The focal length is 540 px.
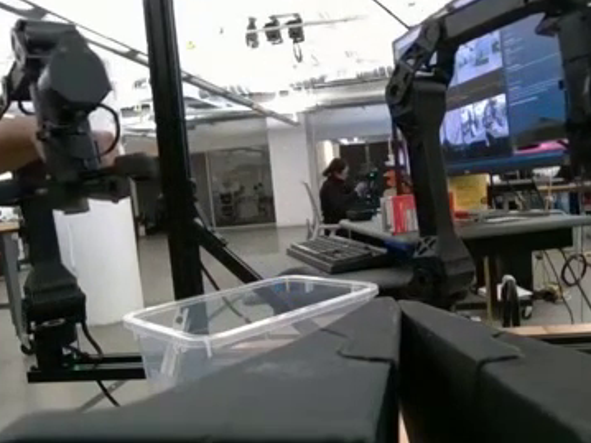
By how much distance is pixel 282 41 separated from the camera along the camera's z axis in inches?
201.90

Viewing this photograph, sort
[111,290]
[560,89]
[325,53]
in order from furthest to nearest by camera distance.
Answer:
[325,53] > [111,290] > [560,89]

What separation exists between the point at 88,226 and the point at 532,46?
398.2 cm

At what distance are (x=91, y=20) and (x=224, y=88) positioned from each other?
128.5 centimetres

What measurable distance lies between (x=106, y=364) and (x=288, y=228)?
4347 mm

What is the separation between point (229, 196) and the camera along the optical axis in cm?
534.5

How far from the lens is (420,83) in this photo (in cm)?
73.7

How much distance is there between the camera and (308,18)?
509.4 cm

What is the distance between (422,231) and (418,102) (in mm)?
181

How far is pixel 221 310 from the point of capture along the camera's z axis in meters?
0.698

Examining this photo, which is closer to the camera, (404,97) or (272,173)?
(404,97)

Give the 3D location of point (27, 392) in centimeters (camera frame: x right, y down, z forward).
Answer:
(-155.9, 100.4, 324.8)

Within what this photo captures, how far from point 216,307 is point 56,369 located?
366 mm

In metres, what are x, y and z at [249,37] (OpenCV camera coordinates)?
(-0.420, -1.745, 5.142)

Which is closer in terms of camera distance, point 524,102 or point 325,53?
point 524,102

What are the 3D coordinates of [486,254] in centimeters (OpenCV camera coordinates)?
(42.0, 7.2, 113.7)

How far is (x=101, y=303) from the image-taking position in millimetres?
4459

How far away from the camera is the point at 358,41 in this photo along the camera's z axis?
16.957 feet

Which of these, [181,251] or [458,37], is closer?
[458,37]

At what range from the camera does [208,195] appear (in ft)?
17.502

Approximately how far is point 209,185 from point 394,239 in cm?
431.4

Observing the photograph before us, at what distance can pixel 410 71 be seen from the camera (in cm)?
73.2

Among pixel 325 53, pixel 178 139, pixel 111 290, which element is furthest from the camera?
pixel 325 53
